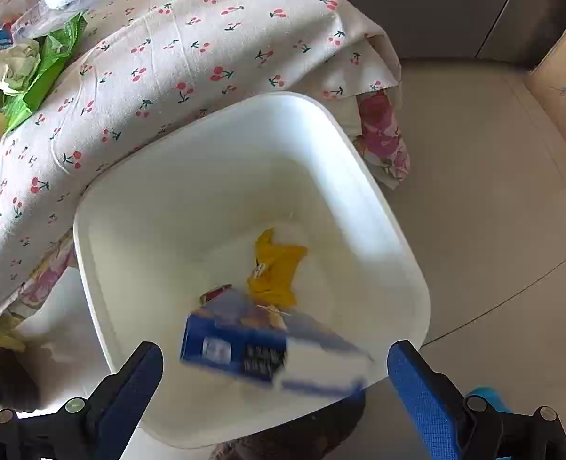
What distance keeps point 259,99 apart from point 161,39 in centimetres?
9.6

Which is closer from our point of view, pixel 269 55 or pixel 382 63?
pixel 269 55

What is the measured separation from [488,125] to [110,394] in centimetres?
73.1

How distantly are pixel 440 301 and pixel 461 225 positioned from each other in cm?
14.3

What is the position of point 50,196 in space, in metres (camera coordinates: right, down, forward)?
(-0.170, -0.031, 0.162)

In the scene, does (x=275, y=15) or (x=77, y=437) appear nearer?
(x=77, y=437)

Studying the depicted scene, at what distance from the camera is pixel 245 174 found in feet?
0.951

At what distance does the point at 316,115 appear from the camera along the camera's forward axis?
0.686 ft

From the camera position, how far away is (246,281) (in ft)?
1.356

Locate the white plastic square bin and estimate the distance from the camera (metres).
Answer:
[369,196], 0.189 metres

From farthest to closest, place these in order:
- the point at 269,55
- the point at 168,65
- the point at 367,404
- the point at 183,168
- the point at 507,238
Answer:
1. the point at 507,238
2. the point at 367,404
3. the point at 183,168
4. the point at 269,55
5. the point at 168,65

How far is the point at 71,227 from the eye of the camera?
21.0 cm

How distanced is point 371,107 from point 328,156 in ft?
0.354

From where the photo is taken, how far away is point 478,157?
47.7cm

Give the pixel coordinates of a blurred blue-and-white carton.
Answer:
(270, 352)

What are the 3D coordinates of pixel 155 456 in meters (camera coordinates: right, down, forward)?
(-0.225, 0.392, 0.355)

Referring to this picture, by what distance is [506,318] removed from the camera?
39.6 cm

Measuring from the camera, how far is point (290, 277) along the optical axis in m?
0.417

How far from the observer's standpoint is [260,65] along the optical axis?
189mm
